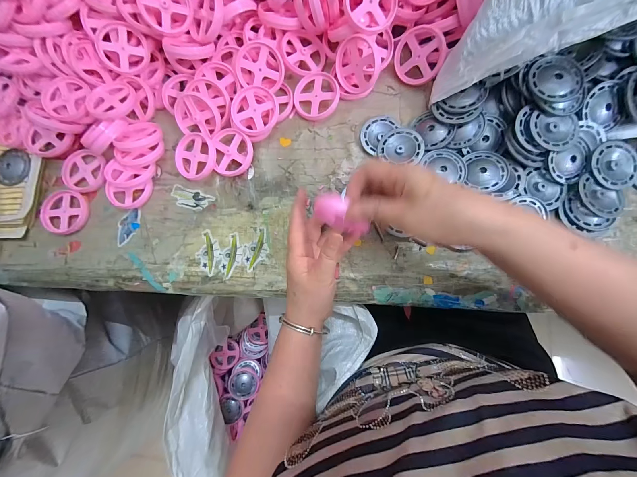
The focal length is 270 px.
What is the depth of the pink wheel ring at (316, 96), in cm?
37.5
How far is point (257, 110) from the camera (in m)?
0.359
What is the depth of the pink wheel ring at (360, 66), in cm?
34.9
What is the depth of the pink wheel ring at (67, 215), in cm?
39.5
